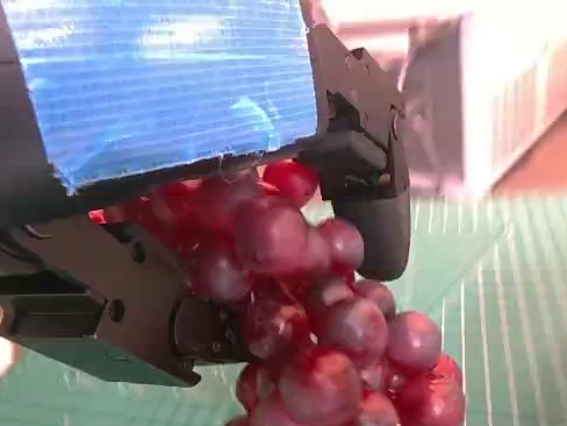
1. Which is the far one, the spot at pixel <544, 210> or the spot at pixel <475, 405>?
the spot at pixel <544, 210>
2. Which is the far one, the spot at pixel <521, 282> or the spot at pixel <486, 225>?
the spot at pixel <486, 225>
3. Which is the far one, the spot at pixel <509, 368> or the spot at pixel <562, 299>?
the spot at pixel <562, 299>
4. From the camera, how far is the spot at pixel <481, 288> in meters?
approx. 0.250 m
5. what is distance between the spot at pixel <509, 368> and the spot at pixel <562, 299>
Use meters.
approx. 0.060 m
